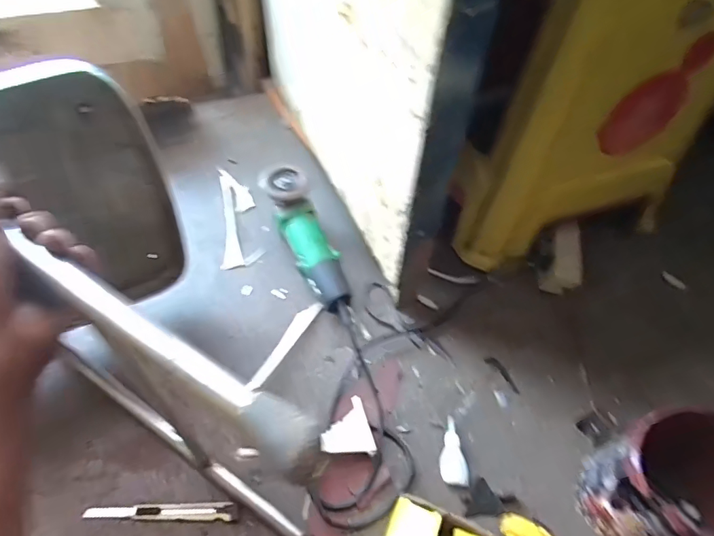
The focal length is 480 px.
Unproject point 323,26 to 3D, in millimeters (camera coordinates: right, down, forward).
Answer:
(-47, -328, 644)

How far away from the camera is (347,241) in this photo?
2.724ft

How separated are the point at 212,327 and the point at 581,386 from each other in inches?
21.25

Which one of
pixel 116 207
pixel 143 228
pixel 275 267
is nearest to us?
pixel 116 207

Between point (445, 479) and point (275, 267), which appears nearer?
point (445, 479)

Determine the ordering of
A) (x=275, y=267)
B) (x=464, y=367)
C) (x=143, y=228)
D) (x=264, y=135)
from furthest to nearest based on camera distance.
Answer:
(x=264, y=135) → (x=275, y=267) → (x=464, y=367) → (x=143, y=228)

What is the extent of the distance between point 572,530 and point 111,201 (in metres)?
0.689

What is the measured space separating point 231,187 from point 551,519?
71.7 cm

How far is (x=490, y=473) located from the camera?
63.8 cm

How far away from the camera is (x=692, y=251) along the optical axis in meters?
0.853

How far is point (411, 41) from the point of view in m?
0.465

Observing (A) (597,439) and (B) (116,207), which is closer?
(B) (116,207)

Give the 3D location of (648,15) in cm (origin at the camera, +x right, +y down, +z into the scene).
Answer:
(31.4, -27.5, 55.0)

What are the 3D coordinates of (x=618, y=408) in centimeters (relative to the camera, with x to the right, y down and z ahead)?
(35.6, 19.3, 69.1)

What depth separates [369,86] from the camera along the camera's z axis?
1.907 ft

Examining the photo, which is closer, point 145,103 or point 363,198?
point 363,198

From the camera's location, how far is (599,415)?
2.244ft

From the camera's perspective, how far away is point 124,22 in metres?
1.040

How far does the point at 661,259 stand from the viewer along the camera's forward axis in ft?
2.741

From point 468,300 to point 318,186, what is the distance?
34.2cm

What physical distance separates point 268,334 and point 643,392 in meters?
0.580

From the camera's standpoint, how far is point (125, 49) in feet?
3.507

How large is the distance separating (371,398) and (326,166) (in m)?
0.409
